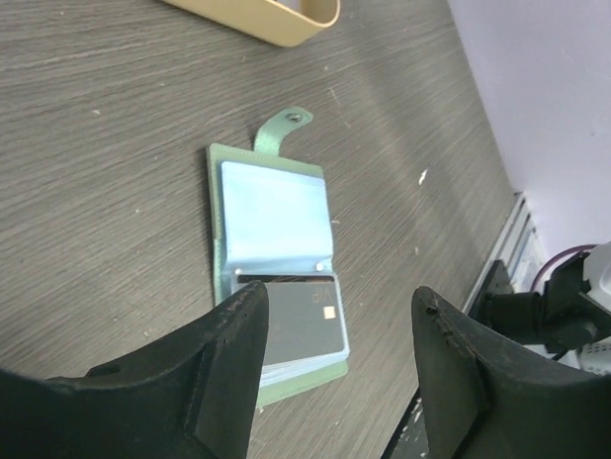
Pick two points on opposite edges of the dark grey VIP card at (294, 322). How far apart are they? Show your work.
Actual size ≈ 5.3 cm
Edge pixels: (285, 276), (301, 358)
Apparent size = sqrt((301 - 285)^2 + (358 - 276)^2) = 84 px
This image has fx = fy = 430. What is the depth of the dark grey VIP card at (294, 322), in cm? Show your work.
Depth = focal length * actual size / apparent size = 430 * 5.3 / 84 = 27.1 cm
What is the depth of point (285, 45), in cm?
32.2
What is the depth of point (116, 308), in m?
0.205
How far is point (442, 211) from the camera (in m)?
0.497
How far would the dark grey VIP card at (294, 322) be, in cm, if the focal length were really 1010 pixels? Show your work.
Depth = focal length * actual size / apparent size = 1010 * 5.3 / 84 = 63.7 cm
